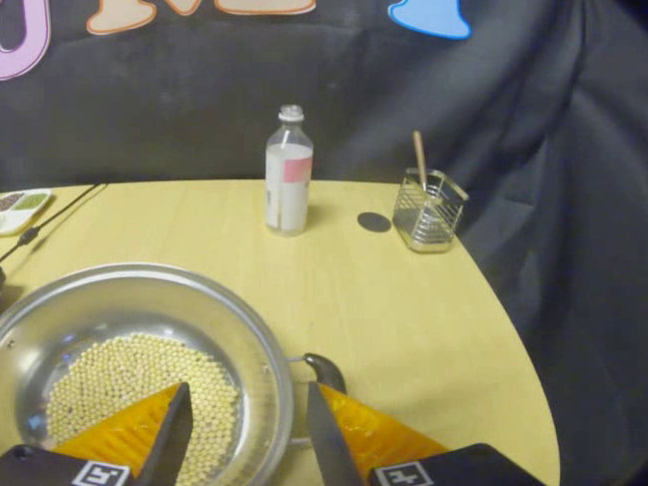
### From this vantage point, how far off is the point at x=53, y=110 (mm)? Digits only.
374

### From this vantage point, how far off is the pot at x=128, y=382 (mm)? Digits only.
225

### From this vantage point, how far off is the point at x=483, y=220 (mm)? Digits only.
716

